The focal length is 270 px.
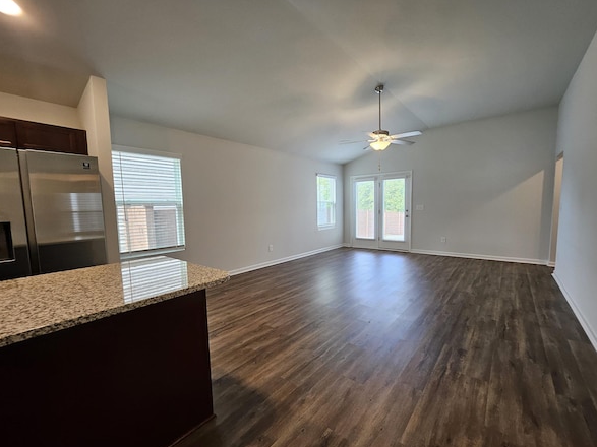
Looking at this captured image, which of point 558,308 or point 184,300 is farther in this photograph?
point 558,308

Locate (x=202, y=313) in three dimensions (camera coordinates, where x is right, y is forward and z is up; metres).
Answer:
(-0.56, 1.60, -0.53)

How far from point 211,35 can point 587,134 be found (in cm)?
399

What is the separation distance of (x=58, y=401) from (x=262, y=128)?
167 inches

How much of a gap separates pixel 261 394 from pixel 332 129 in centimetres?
465

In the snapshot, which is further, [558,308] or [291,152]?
[291,152]

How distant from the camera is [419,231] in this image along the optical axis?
639 cm

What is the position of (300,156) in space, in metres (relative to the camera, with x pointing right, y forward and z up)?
(0.06, 6.30, 1.55)

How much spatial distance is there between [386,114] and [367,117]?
36 cm

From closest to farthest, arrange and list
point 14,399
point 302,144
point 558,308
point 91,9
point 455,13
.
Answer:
point 14,399
point 91,9
point 455,13
point 558,308
point 302,144

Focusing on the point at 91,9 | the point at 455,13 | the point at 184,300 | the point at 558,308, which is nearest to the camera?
the point at 184,300

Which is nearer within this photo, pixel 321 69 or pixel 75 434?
pixel 75 434

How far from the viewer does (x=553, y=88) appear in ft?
13.2

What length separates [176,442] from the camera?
149 centimetres

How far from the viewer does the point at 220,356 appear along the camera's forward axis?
2.30m

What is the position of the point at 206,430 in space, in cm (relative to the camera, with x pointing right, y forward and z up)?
(-53, 157, -120)

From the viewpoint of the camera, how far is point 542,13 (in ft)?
8.17

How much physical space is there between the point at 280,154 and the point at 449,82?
3272 millimetres

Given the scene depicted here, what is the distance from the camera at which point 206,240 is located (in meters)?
4.53

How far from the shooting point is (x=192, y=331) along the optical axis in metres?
1.55

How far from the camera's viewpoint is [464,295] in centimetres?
359

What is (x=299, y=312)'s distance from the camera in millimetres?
3161

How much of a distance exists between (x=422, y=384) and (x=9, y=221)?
339 centimetres
